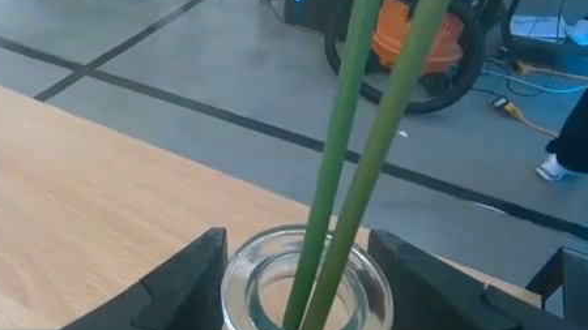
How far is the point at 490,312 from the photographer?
0.215 feet

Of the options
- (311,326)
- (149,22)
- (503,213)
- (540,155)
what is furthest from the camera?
(149,22)

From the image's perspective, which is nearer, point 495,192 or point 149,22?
point 495,192

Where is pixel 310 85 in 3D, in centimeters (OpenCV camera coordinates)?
(8.3, -44.0, 237.1)

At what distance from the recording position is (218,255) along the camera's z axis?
8.8 cm

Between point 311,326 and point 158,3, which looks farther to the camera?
point 158,3

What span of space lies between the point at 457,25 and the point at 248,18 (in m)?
1.344

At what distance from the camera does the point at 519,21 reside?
10.138 ft

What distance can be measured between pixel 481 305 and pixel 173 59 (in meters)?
2.530

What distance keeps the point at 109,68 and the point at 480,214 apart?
198.5cm

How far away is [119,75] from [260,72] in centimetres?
77.9

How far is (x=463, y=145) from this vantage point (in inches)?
85.71

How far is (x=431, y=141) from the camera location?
216.8 centimetres

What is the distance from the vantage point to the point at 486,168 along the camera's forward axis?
2063mm

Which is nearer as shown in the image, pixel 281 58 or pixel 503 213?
pixel 503 213

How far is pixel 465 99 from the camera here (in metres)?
2.514

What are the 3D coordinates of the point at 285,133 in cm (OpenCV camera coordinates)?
(-4.6, -14.9, 203.3)

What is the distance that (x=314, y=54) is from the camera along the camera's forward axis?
2.636m

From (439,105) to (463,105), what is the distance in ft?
0.742

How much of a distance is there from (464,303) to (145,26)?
288.4 centimetres

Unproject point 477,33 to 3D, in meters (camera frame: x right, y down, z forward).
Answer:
(0.893, -0.645, 2.177)

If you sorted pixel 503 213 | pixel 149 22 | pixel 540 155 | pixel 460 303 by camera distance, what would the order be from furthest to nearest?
1. pixel 149 22
2. pixel 540 155
3. pixel 503 213
4. pixel 460 303

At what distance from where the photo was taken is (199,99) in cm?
213.9
